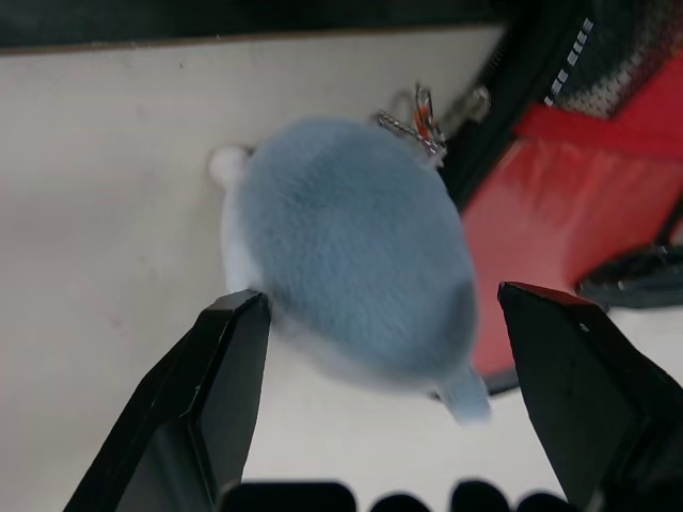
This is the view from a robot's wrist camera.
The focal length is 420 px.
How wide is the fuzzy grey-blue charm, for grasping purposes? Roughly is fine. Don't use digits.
Six centimetres

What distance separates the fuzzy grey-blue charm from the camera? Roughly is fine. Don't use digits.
Nine centimetres

